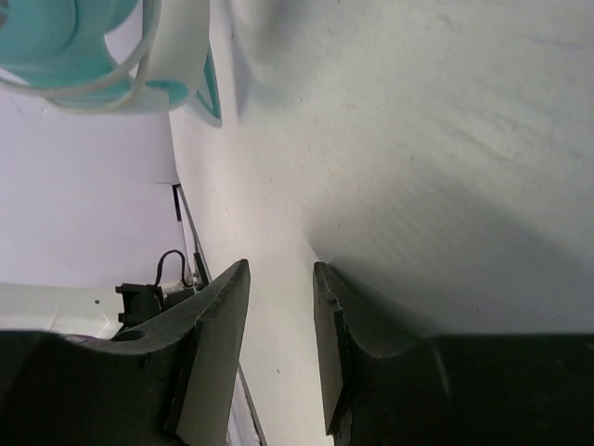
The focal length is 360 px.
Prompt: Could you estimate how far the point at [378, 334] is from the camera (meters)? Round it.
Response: About 0.08 m.

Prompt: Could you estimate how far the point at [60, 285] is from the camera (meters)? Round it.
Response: About 0.85 m.

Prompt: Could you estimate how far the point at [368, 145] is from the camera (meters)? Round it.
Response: About 0.10 m.

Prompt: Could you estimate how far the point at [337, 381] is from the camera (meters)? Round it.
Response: About 0.09 m.

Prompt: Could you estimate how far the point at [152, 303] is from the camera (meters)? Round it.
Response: About 0.56 m.

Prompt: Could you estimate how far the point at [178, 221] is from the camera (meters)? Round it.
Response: About 0.88 m.

